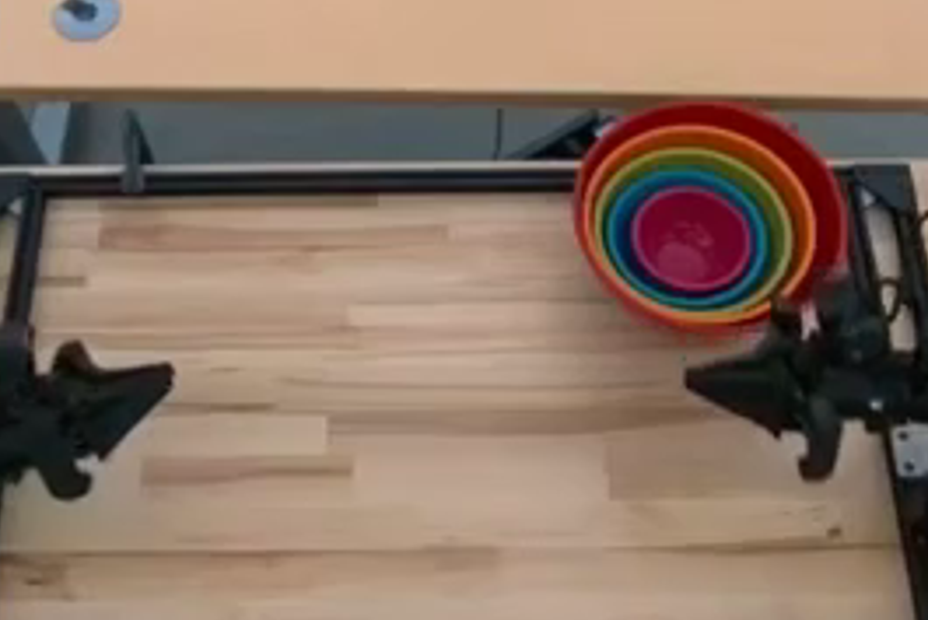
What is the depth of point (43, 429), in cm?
78.4
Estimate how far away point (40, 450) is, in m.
0.784
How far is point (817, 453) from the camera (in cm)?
78.2
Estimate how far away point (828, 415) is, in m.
0.768
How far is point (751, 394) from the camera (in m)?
0.850
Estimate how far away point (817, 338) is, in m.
0.855
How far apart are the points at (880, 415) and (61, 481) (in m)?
0.605
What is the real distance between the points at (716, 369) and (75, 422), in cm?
48.5
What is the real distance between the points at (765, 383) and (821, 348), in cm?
5.2
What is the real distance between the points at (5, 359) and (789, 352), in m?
0.595
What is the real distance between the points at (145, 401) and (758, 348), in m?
0.476
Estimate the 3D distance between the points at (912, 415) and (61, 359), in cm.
67.0
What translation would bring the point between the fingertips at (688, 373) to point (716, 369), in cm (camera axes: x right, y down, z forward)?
1.9, -0.3, -1.2
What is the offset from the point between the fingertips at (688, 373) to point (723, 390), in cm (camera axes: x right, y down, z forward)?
2.4, 1.3, -1.4
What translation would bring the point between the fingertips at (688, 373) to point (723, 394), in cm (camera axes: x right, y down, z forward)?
2.4, 1.6, -1.3
